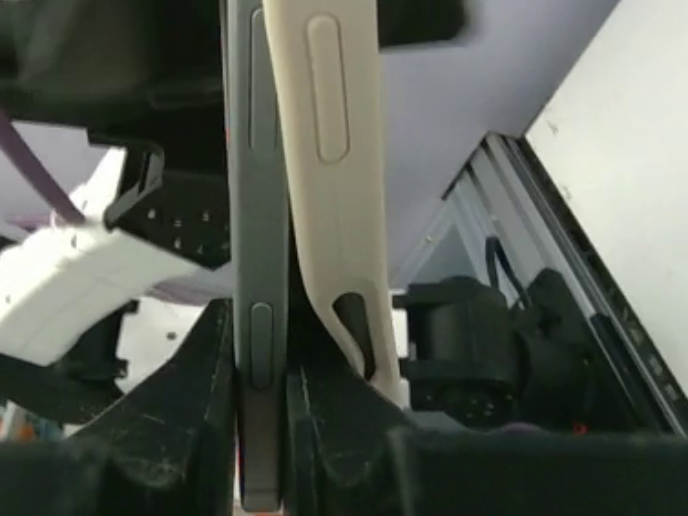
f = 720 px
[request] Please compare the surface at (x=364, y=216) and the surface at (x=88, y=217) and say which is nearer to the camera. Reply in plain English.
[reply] the surface at (x=364, y=216)
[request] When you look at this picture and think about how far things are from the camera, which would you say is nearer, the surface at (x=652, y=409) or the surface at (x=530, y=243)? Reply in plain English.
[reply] The surface at (x=652, y=409), by the look of it.
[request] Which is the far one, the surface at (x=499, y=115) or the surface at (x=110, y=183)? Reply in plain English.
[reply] The surface at (x=499, y=115) is further away.
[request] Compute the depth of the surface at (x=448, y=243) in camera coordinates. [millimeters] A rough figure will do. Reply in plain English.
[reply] Estimated at 759 millimeters.
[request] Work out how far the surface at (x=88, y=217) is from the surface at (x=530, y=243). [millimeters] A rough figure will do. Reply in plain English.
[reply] approx 408 millimeters
